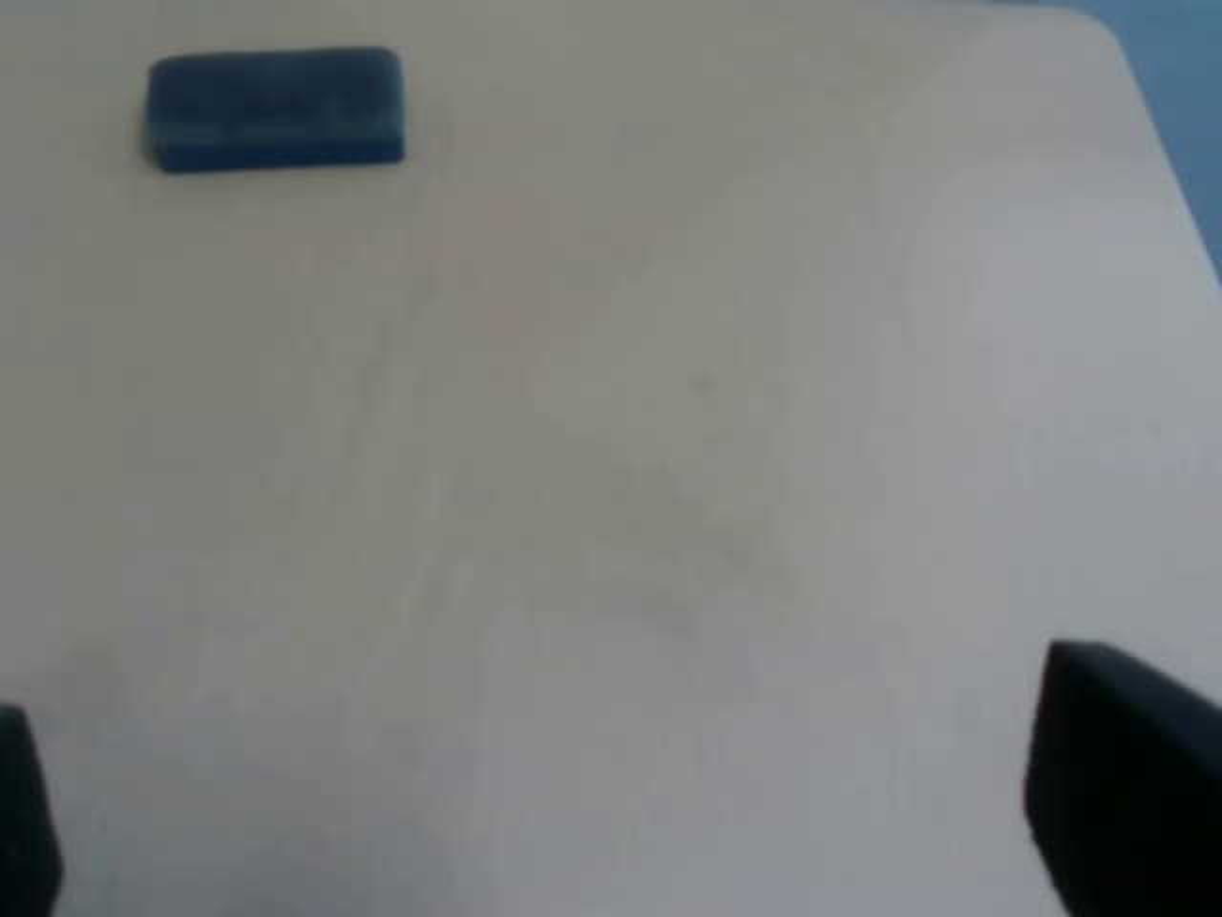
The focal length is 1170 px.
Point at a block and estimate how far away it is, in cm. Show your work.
Position in the image: (279, 107)
Edges: (144, 116), (404, 104)
Size in the image = sqrt((404 - 144)^2 + (116 - 104)^2) = 260 px
True size: about 11.0 cm
Depth = focal length * true size / size in the image = 1170 * 11.0 / 260 = 49.5 cm
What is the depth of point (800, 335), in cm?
48.5
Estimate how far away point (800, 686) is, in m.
0.396
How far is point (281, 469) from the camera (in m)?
0.432
